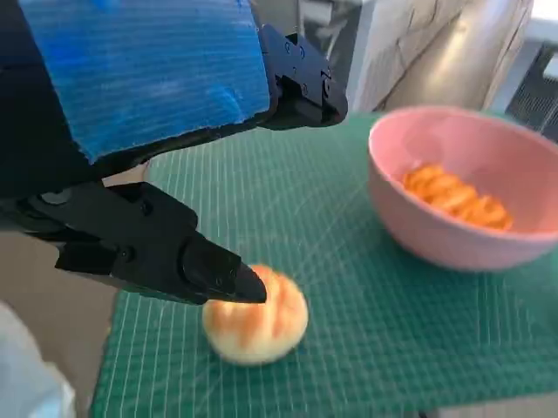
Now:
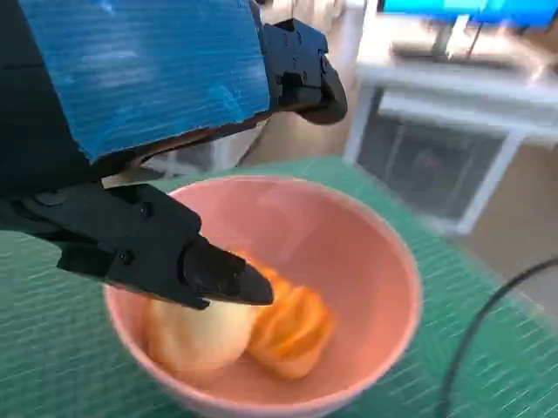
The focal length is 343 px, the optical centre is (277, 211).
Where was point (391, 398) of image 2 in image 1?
[536, 290]
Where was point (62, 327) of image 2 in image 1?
[290, 200]
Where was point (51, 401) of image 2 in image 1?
[295, 238]
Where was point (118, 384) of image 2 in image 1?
[333, 238]
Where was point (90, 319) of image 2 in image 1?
[306, 198]
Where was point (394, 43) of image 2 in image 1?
out of view
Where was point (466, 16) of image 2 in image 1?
out of view
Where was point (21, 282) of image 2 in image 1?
[256, 168]
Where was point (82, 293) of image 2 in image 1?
[297, 182]
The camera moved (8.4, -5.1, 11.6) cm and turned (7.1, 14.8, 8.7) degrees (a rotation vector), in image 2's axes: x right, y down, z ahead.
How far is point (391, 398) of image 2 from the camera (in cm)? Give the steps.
In image 1: (536, 290)
Lens distortion: small
Without the rotation = (536, 290) rotated by (-7.1, -14.8, -8.7) degrees = (433, 292)
Shift in y = 292 - 398 = -106 px
Pixels from centre = 292 - 211 = 81 px
Depth = (focal length * move down - pixels from centre * move ahead) / shift = (343 * (-5.1) - 81 * 11.6) / (-106) = (-1749.3 - 939.6) / (-106) = -2688.9 / (-106) = 25.4 cm
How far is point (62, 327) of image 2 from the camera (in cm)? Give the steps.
In image 1: (290, 200)
Lens distortion: small
Without the rotation = (290, 200) rotated by (-7.1, -14.8, -8.7) degrees = (202, 248)
Shift in x = 202 - 62 = 140 px
Pixels from centre = 202 - 277 = -75 px
Depth = (focal length * move right - pixels from centre * move ahead) / shift = (343 * 8.4 - (-75) * 11.6) / 140 = (2881.2 - (-870)) / 140 = 3751.2 / 140 = 26.8 cm
